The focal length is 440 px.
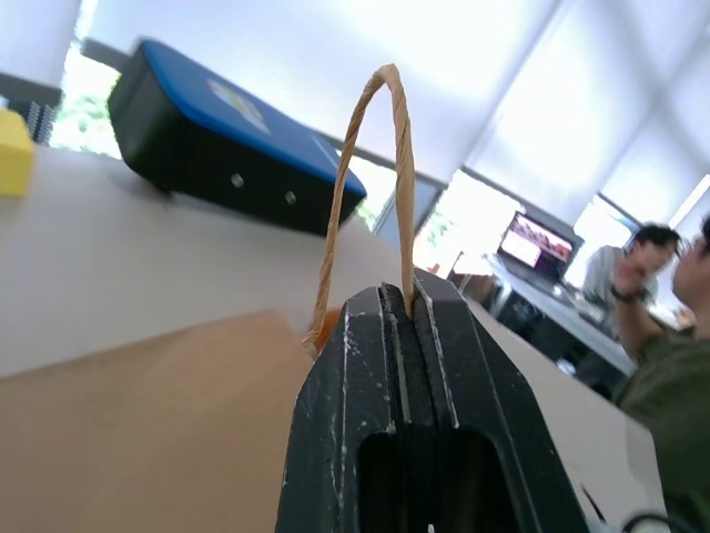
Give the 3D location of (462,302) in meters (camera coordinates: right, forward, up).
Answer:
(0.019, 0.077, -0.006)

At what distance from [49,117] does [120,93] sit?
1.056 ft

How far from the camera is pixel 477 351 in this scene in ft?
0.217

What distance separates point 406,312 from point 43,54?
2.541ft

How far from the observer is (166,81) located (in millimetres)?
481

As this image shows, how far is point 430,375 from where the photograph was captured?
0.063 metres

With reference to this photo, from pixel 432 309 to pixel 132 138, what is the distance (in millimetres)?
547

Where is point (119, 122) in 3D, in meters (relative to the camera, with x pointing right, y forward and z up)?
(-0.300, 0.554, 0.185)

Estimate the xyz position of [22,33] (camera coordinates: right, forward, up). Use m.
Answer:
(-0.451, 0.591, 0.318)

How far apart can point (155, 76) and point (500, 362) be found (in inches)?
21.39

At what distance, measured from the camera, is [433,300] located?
76 millimetres

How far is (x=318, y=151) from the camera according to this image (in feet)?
2.184

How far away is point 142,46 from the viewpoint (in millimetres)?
533

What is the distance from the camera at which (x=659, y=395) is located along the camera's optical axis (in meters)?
0.853

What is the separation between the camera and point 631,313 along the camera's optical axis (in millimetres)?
1013

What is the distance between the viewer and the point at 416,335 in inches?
2.86

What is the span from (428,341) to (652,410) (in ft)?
3.310
